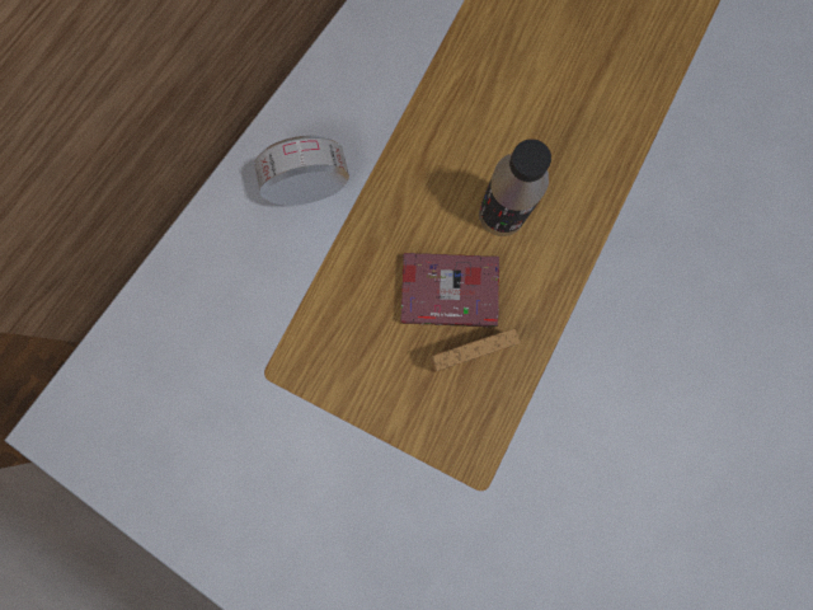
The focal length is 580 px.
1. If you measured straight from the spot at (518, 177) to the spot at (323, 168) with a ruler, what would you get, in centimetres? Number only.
18
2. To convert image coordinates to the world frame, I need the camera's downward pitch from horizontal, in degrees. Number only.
82
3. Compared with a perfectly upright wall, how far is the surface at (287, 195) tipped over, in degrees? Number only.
0
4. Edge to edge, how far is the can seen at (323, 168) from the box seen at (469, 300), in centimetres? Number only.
9
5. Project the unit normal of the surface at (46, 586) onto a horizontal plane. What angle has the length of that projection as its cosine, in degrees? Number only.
0
